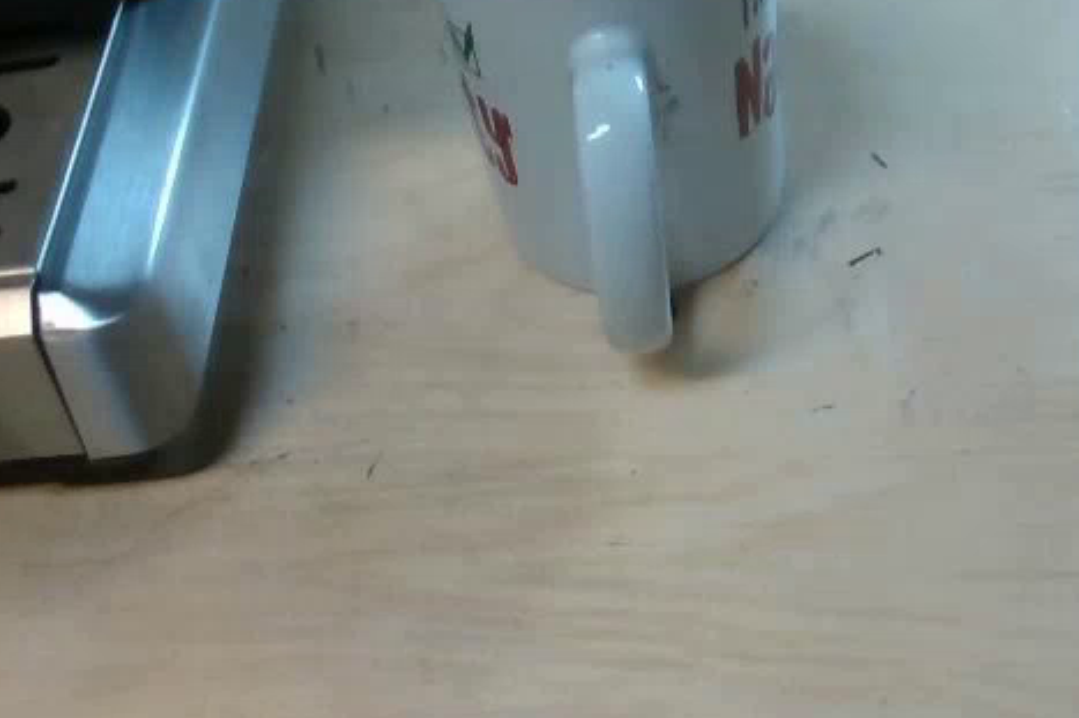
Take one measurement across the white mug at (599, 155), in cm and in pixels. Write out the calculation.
Real size ≈ 7.6 cm
Edges: (489, 162), (782, 146)
Size in pixels = √((782 - 489)² + (162 - 146)²) = 293 px
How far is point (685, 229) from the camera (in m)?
0.359
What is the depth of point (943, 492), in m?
0.331
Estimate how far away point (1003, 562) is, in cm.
31.9
